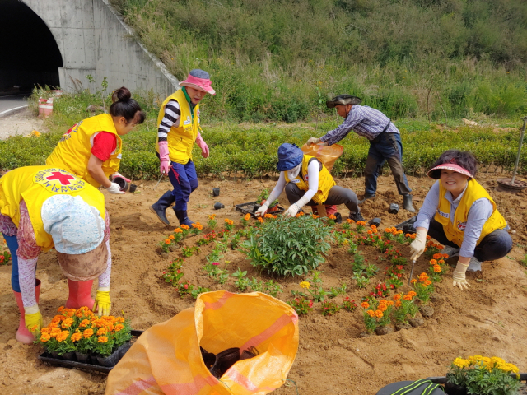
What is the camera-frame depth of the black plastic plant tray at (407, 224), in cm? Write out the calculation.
Edges: (395, 227), (416, 216)
Actual size across the line of sight: about 27.3 cm
Size in pixels = sqrt((416 - 395)^2 + (227 - 216)^2) = 24 px
Focal length: about 440 px
Depth = focal length * actual size / size in pixels = 440 * 27.3 / 24 = 500.5 cm
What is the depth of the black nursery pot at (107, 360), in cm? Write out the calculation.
Edges: (98, 364), (119, 358)
Actual size across the line of sight: about 14.1 cm
Size in pixels = sqrt((119 - 98)^2 + (364 - 358)^2) = 22 px
Depth = focal length * actual size / size in pixels = 440 * 14.1 / 22 = 282.0 cm
